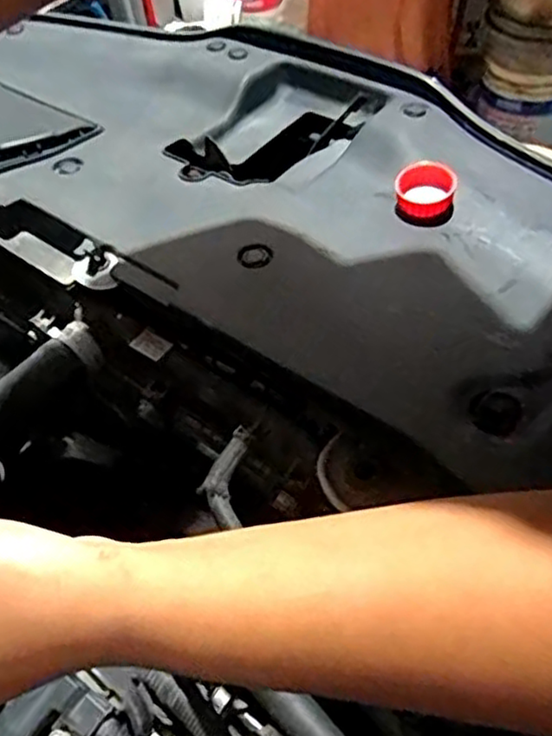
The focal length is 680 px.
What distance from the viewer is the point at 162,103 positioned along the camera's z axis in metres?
0.681

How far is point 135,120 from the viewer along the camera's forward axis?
67.0 centimetres

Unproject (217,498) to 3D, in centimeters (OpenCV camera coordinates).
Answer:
(-3.8, 8.6, 44.0)

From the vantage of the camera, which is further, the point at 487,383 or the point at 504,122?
the point at 504,122

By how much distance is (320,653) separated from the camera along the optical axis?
21.8cm

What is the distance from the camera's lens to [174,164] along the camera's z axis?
0.620 m

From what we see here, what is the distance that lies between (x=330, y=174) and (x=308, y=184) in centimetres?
2.0

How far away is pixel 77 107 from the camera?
67.0 cm

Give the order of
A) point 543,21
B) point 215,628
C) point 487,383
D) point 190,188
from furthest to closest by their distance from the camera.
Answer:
point 543,21 → point 190,188 → point 487,383 → point 215,628

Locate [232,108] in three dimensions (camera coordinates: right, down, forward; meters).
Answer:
(-0.041, -0.247, 0.666)

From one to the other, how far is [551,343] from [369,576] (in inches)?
10.73

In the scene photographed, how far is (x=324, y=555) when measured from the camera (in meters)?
0.238

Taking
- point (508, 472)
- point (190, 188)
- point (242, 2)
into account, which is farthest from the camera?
point (242, 2)

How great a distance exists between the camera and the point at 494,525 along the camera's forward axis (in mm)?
242

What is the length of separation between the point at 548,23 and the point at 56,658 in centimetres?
154.0

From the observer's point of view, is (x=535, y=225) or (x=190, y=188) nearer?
(x=535, y=225)

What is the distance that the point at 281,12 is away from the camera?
7.646 ft

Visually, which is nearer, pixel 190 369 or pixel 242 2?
pixel 190 369

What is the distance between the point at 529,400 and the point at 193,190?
0.333m

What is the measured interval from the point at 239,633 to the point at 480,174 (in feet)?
1.441

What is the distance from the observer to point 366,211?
0.544m

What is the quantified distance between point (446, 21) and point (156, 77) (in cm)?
112.1

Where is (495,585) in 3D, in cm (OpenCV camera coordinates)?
(7.3, 7.3, 22.3)
